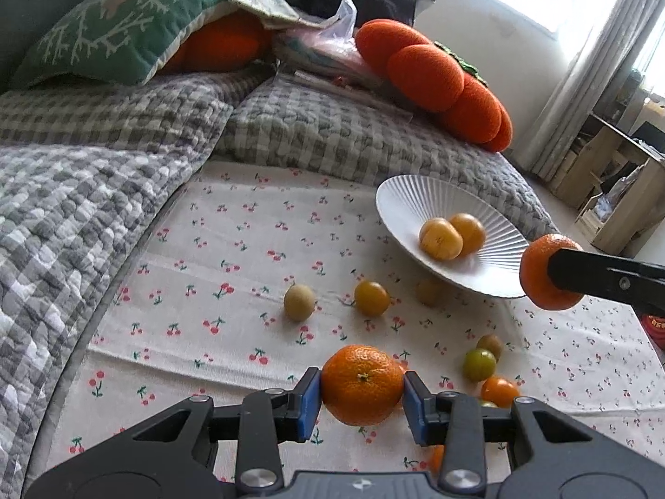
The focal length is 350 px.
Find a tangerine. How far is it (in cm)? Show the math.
Position in the image: (360, 379)
Edges: (328, 360), (392, 411)
Span in pixels = √((392 − 328)² + (411 − 360)²) = 82 px
Physical span ≈ 3.5 cm
Distance = focal length × physical span / span in pixels = 350 × 3.5 / 82 = 14.9 cm
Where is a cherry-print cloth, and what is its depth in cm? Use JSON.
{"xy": [194, 320], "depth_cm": 23.9}
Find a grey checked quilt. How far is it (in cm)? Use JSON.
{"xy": [91, 161], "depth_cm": 23.4}
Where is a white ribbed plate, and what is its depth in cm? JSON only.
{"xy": [409, 201], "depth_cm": 40.8}
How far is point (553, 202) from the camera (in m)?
2.040
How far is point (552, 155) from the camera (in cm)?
201.7
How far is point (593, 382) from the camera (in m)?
0.345
